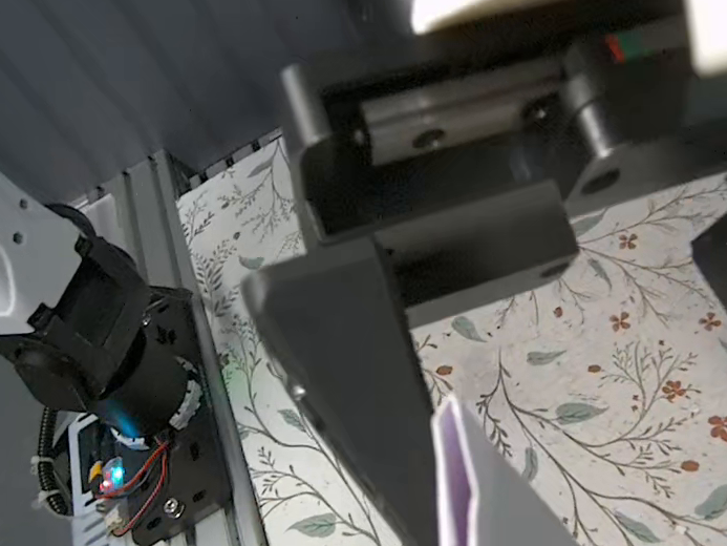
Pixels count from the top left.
**Question:** What's farther from the viewpoint: the spot at pixel <407, 371> or the spot at pixel <663, 481>? Answer in a sentence.
**Answer:** That's the spot at pixel <663, 481>.

